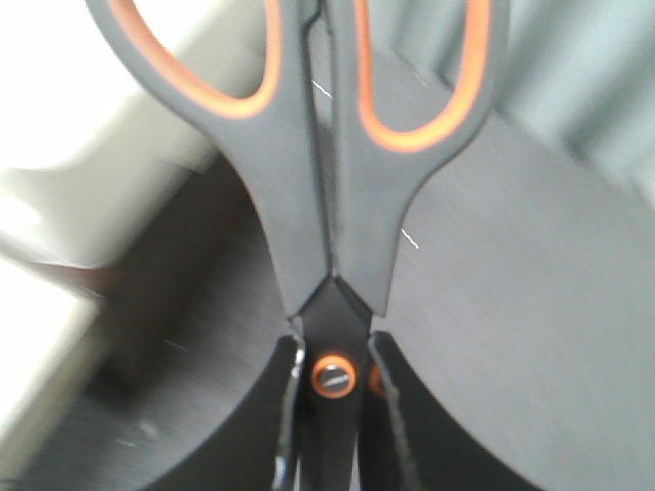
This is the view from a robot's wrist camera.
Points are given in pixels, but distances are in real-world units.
### Based on this photo, what's the distance between the point at (413, 218) and the point at (149, 477)?
34.7 centimeters

### Based on this photo, what's the distance between the point at (64, 170) and the point at (474, 90)?
16.9 centimeters

### Based on this photo, what's the distance between the point at (313, 223) and the point at (471, 23)?
4.5 centimeters

### Can you tell me whether the point at (413, 218) or the point at (40, 104) is closer to the camera?
the point at (40, 104)

